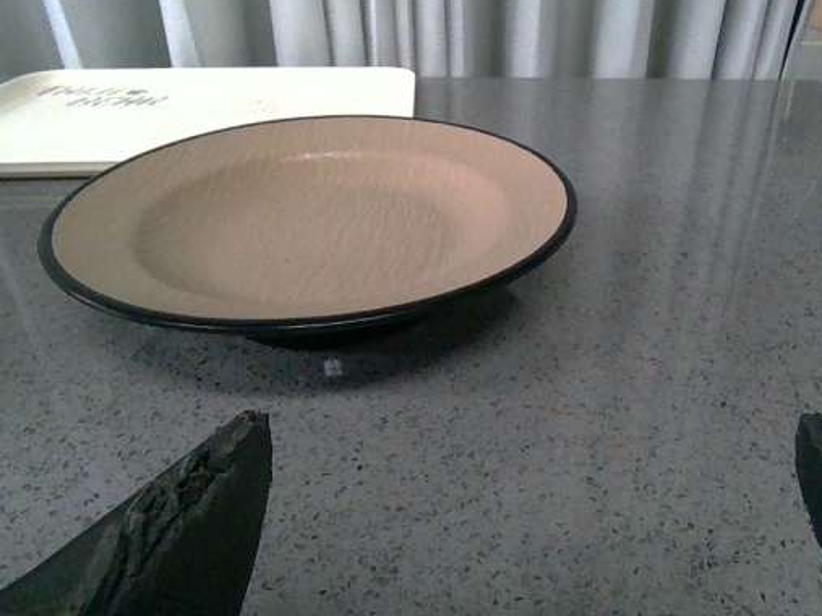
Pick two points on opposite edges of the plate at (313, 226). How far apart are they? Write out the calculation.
Real size ~ 20.8 cm
Edges: (39, 246), (574, 211)
Apparent size = sqrt((574 - 39)**2 + (246 - 211)**2) = 536 px
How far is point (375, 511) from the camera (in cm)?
19.5
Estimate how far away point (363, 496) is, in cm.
20.0
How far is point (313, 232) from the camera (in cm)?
31.8
